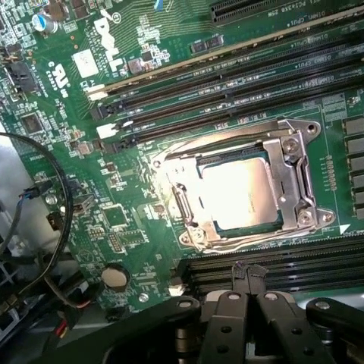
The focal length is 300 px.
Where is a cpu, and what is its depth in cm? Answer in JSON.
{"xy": [239, 194], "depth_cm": 17.7}
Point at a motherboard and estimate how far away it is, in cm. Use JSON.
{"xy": [133, 220], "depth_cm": 20.7}
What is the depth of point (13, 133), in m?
0.195
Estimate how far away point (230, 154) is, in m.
0.171
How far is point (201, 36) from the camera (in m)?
0.154
